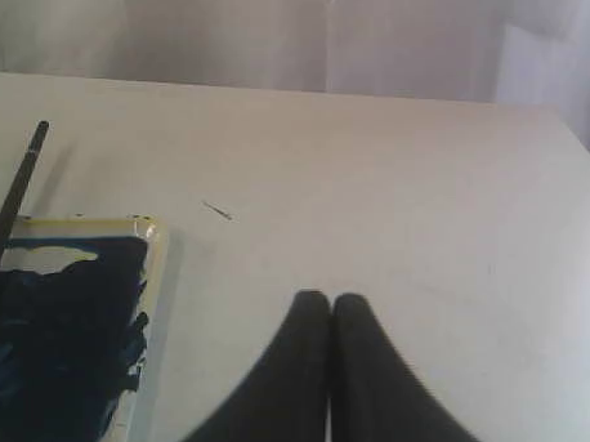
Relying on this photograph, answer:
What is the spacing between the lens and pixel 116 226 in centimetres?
48.3

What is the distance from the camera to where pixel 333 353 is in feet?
0.328

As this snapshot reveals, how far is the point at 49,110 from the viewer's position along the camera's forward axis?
0.677 m

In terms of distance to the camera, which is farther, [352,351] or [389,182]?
[389,182]

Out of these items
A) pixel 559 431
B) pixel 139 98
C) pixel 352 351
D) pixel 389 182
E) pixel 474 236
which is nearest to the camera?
pixel 352 351

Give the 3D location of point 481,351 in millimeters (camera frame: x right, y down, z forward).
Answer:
(115, 80, 398)

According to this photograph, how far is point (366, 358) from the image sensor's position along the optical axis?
0.086m

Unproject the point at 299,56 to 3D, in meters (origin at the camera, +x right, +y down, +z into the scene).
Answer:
(0.005, -0.205, 0.777)

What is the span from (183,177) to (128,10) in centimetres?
30.9

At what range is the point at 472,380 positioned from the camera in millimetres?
377

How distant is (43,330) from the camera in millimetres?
394

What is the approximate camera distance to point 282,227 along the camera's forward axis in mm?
508

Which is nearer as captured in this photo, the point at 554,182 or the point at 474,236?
the point at 474,236

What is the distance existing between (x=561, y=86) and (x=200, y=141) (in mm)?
465

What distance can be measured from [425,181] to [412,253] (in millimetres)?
115

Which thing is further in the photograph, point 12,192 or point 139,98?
point 139,98

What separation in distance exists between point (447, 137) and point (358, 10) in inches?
7.99

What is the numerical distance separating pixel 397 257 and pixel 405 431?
0.416 metres

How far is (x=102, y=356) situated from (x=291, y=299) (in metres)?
0.305

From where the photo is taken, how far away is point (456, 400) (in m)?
0.364

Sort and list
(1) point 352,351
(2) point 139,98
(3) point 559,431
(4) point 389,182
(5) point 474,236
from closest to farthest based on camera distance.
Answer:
(1) point 352,351 < (3) point 559,431 < (5) point 474,236 < (4) point 389,182 < (2) point 139,98

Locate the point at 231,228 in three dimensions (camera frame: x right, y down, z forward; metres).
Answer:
(-0.050, 0.006, 0.502)

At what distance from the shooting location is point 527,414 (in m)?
0.358
